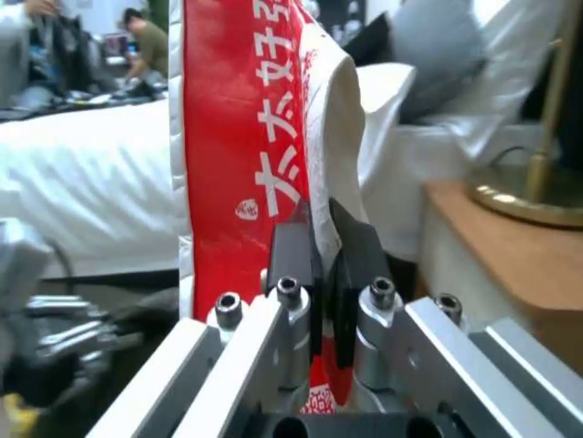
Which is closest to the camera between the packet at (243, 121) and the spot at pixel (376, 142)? the packet at (243, 121)
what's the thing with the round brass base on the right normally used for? Probably lighting, it looks like a lamp
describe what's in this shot A metal gripper with black fingertips is pinching a red and white item with white Chinese characters, with a white-covered bed or sofa, a wooden-topped stand and a person in the blurry background.
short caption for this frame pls Gripper holding red item with Chinese text
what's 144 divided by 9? 16
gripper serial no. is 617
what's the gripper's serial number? The gripper's serial number is 617.
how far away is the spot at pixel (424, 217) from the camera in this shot 73.6 centimeters
